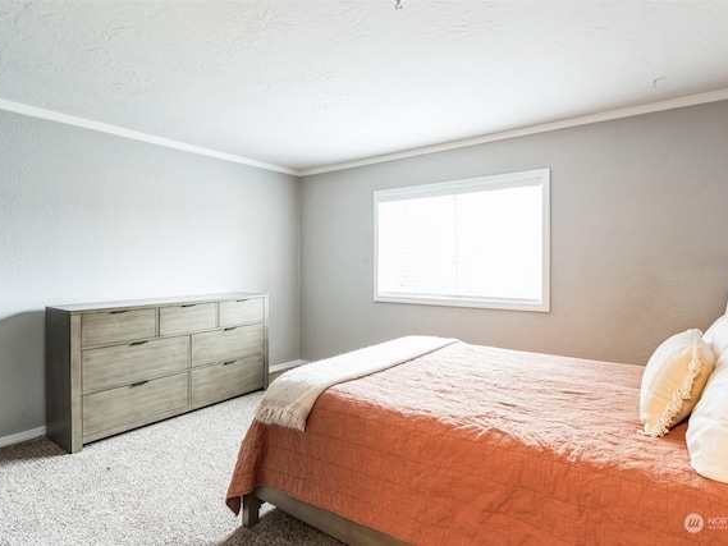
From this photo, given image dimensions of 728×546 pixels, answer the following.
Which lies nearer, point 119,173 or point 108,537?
point 108,537

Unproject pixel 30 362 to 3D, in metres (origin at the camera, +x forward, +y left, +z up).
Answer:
(3.09, 2.45, -0.66)

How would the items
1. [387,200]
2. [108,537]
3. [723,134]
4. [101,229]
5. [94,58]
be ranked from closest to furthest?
[108,537], [94,58], [723,134], [101,229], [387,200]

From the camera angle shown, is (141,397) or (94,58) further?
(141,397)

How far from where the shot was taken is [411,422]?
165 cm

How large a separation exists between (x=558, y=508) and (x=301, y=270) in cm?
418

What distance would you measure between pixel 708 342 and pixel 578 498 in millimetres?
1210

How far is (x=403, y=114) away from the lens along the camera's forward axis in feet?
10.5

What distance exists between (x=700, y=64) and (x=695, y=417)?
2179mm

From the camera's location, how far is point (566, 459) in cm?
133

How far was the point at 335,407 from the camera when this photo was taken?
183 cm

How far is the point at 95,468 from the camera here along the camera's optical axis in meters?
2.59

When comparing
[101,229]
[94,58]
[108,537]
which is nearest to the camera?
[108,537]

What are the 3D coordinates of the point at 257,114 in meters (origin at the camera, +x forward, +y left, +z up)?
(3.20, 0.81, 1.21)

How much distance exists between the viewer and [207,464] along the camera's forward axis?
2.65 metres

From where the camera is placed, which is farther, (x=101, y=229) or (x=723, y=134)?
(x=101, y=229)

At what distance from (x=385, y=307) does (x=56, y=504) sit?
3.03 m

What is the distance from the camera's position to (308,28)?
2041 mm

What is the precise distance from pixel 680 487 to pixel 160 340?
3297mm

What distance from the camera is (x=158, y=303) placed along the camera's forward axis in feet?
10.9

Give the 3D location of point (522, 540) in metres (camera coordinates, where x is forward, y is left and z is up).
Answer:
(1.34, -0.51, -0.86)

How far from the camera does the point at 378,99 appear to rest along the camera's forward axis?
290cm

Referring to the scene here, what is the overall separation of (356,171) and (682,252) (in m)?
3.08
